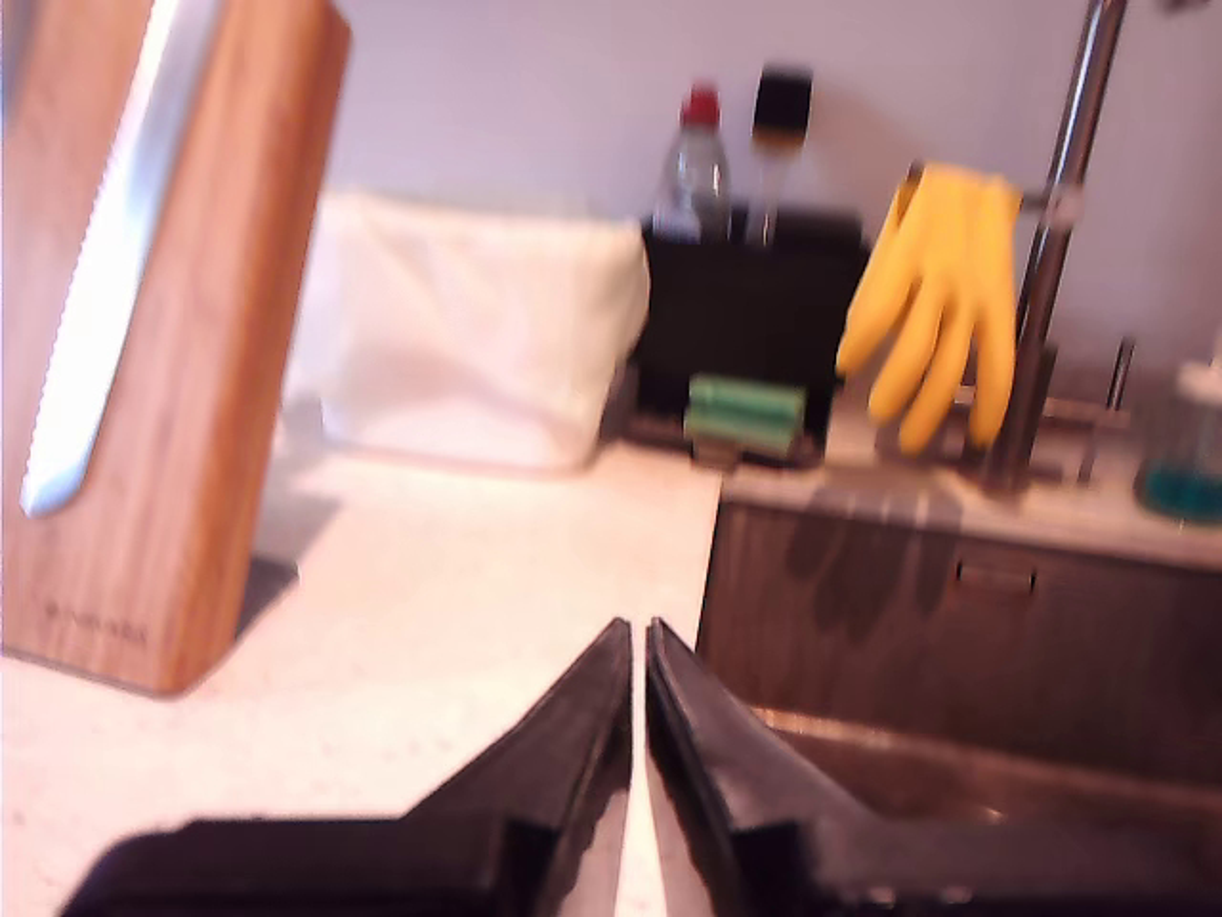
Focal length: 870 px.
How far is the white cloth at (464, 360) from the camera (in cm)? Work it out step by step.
Actual size ≈ 17.6 cm
Endpoints: (454, 461), (479, 212)
Size in the image = √((479 - 454)² + (461 - 212)²) = 250 px
Distance from the camera = focal length × actual size / size in the image = 870 × 17.6 / 250 = 61.2 cm
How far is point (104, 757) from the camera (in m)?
0.30
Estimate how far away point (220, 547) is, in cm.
34.7
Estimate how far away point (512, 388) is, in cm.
61.1
